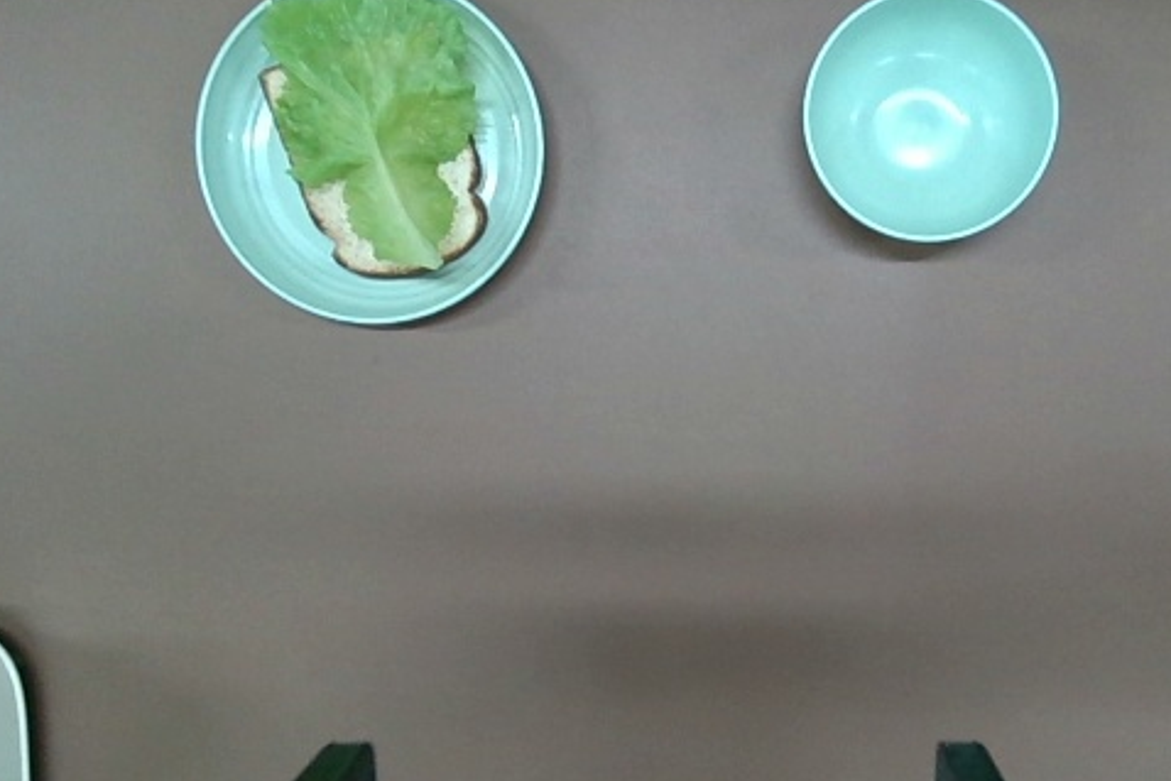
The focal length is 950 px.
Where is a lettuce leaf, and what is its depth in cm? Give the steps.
Location: (376, 106)
Endpoints: (284, 142), (473, 111)
Apparent span = sqrt((473 - 284)^2 + (142 - 111)^2) = 192 px
Real span ≈ 11.0 cm
Depth = focal length * real span / apparent span = 950 * 11.0 / 192 = 54.4 cm
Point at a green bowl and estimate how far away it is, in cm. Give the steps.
Location: (932, 101)
Endpoints: (804, 113), (1057, 113)
Apparent span = 1057 - 804 = 253 px
Real span ≈ 13.4 cm
Depth = focal length * real span / apparent span = 950 * 13.4 / 253 = 50.3 cm
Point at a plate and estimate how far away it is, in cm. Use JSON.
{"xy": [260, 216], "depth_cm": 55.2}
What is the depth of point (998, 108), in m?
0.53
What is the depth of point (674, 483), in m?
0.57
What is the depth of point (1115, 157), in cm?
55.3
